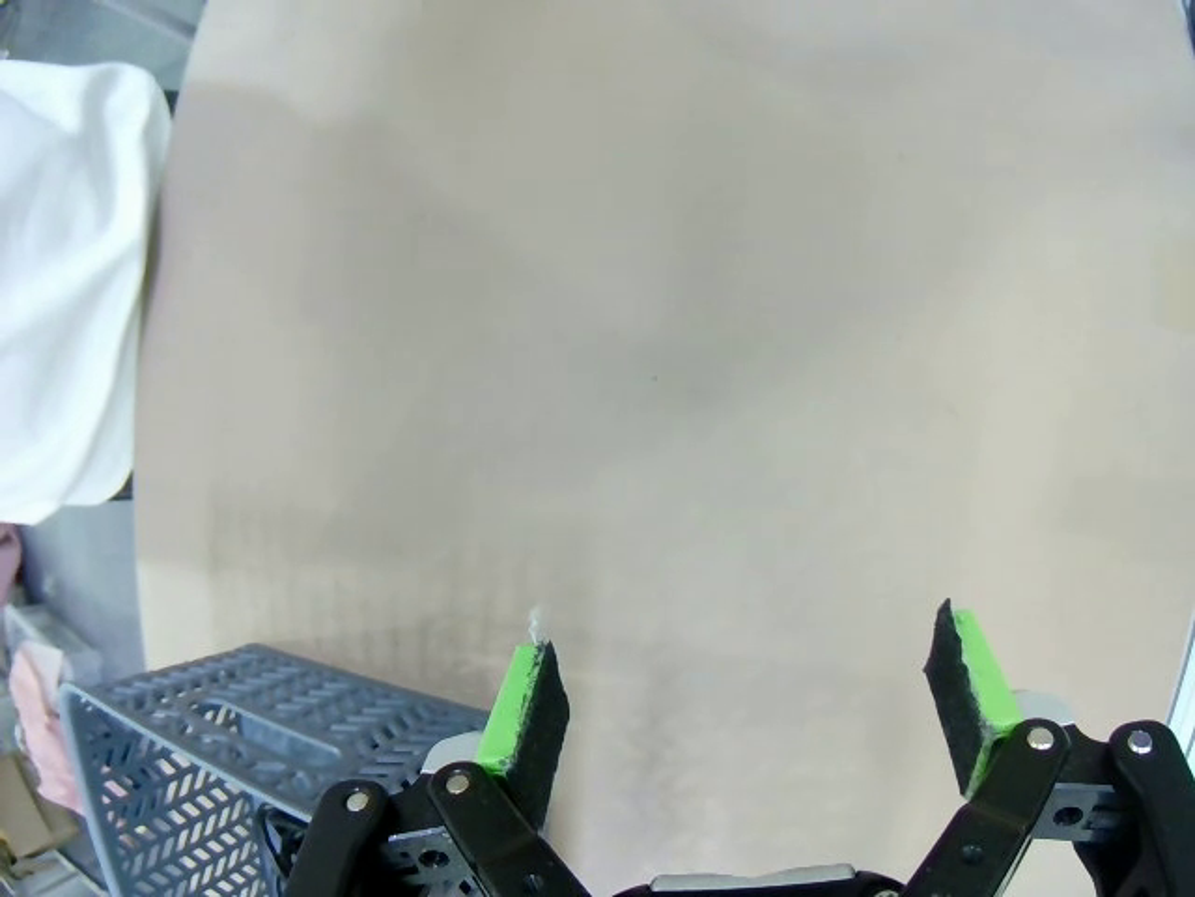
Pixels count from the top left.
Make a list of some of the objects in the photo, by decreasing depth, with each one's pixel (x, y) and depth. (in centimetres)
1. gray plastic basket: [174, 767], 30.1 cm
2. white cloth: [83, 150], 30.1 cm

